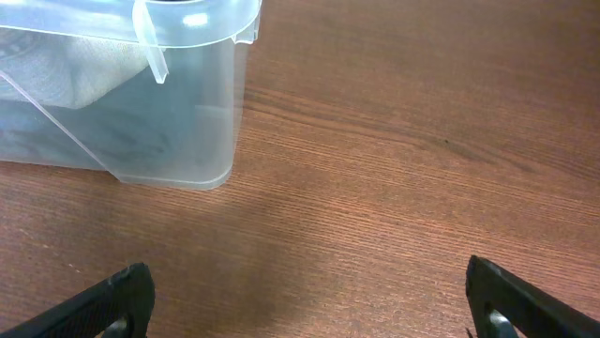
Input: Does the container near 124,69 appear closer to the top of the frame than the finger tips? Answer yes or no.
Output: Yes.
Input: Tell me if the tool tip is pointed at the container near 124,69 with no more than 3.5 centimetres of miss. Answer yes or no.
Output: No.
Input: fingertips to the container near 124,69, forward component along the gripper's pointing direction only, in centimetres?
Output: 4.5 centimetres.
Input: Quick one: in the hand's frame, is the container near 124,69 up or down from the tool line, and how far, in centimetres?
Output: 5.8 centimetres up.
